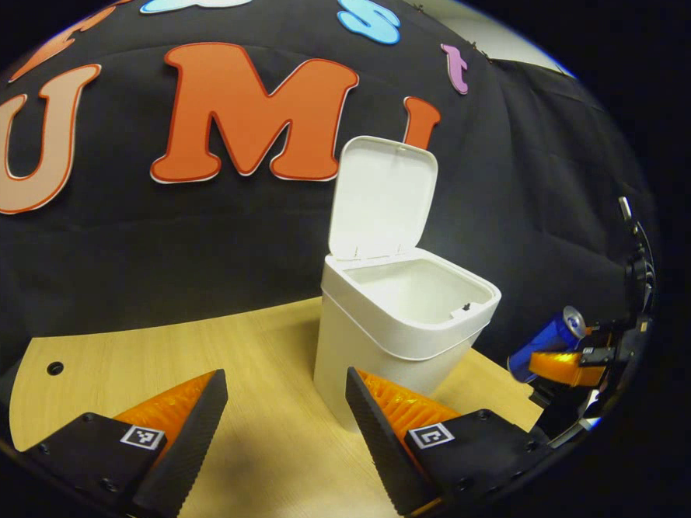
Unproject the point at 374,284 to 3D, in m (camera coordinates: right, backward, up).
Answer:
(0.051, -0.433, -0.050)

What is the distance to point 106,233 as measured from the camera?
275 mm

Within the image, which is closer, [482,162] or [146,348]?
[146,348]

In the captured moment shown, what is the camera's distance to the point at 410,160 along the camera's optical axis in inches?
14.86

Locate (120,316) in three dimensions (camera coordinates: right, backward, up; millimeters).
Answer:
(-462, -351, -140)

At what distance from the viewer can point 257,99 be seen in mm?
337

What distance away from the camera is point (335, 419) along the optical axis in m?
0.36

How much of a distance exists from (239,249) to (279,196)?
147 millimetres

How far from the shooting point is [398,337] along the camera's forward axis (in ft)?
0.76

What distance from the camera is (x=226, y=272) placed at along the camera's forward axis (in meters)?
0.47

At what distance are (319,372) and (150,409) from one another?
1.284ft

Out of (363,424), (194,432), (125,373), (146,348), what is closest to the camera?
(194,432)

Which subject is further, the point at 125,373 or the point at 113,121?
the point at 125,373

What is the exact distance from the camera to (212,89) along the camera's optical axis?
27.9 centimetres

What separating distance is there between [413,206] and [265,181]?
0.28 m

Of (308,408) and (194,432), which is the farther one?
(308,408)

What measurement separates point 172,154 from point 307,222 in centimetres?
32.1

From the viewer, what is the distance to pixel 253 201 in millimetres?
437

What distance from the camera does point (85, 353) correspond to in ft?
0.92

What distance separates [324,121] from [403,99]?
0.27 meters

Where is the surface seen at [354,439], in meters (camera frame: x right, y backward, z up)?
(0.040, -0.328, -0.350)

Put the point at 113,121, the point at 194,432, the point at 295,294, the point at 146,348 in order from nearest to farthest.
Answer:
the point at 194,432 < the point at 113,121 < the point at 146,348 < the point at 295,294

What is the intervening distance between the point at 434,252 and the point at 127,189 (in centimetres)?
89.1
